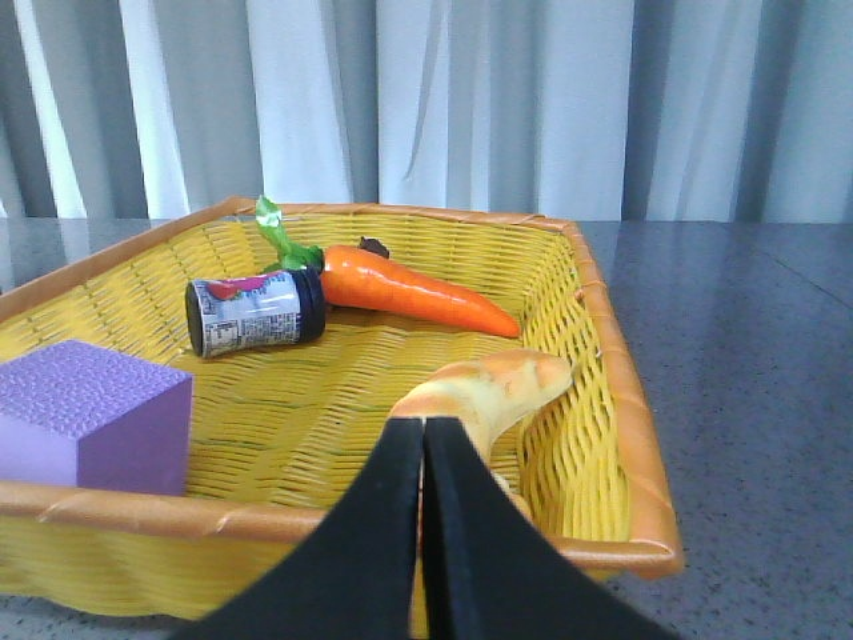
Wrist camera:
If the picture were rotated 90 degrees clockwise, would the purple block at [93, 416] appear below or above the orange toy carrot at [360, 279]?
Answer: above
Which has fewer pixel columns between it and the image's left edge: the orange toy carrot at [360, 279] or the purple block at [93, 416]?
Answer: the purple block
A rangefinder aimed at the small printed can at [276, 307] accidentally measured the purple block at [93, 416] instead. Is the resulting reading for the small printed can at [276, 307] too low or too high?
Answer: too low
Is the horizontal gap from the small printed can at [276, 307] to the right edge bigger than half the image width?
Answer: yes
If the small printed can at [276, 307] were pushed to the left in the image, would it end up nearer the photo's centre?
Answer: no
